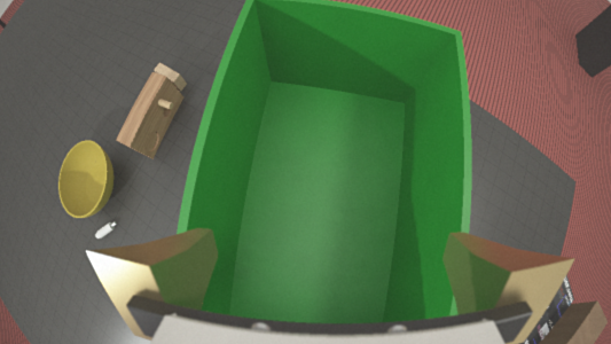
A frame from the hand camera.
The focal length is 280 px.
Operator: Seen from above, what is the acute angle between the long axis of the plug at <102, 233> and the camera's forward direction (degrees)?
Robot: 61°
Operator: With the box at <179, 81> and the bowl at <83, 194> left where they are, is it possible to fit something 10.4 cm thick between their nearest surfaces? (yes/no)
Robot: Yes
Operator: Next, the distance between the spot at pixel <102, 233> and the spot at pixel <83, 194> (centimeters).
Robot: 8.2 cm
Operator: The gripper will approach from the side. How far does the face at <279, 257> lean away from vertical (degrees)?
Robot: 90°
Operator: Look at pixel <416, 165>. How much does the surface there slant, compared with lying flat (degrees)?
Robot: 90°
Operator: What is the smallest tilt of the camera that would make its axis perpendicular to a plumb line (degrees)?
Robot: 78°
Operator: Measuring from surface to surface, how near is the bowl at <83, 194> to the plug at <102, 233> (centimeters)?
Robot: 2.4 cm
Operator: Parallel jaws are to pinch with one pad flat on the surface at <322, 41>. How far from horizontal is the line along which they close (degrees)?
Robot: 0°
